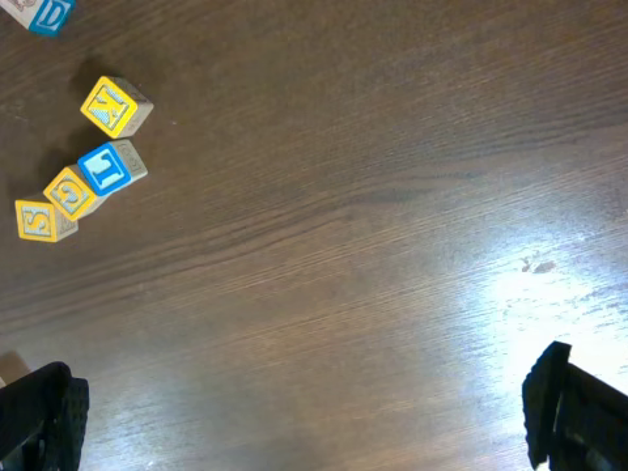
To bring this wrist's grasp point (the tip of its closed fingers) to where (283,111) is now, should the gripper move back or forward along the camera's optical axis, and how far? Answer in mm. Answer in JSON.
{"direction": "forward", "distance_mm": 214}

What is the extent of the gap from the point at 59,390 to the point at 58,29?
0.304 metres

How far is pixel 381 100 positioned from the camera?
306 millimetres

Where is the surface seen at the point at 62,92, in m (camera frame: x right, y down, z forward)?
(-0.190, -0.108, 0.306)

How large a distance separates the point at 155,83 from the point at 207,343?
0.714ft

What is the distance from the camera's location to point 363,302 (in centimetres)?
35.4

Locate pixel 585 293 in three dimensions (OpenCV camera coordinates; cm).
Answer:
(21.3, 4.6, 34.9)

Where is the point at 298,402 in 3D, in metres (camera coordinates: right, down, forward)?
(-0.014, 0.151, 0.384)

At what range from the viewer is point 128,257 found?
34.4 cm

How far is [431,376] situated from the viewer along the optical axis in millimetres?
373

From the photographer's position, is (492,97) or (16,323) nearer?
(492,97)

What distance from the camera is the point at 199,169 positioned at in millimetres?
322

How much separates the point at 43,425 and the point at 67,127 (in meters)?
0.300

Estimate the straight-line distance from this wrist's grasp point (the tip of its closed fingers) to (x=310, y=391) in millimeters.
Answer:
304

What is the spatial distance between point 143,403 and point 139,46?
1.019 ft

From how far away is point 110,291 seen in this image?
0.353 m

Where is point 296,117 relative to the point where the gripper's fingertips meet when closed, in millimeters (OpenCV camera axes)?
(-6, -121, 215)

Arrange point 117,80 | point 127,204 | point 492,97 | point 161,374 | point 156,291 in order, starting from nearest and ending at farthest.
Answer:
point 117,80, point 492,97, point 127,204, point 156,291, point 161,374

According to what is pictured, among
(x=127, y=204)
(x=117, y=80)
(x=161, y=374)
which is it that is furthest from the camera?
(x=161, y=374)

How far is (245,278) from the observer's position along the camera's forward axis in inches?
13.69

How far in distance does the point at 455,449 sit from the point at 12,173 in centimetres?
45.3

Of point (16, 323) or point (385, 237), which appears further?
point (16, 323)

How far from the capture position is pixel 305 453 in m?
0.401

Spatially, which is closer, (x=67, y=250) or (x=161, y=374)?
(x=67, y=250)

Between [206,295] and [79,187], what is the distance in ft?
0.425

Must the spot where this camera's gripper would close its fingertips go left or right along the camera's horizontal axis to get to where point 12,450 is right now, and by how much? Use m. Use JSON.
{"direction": "left", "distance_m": 0.045}

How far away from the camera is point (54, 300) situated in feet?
1.171
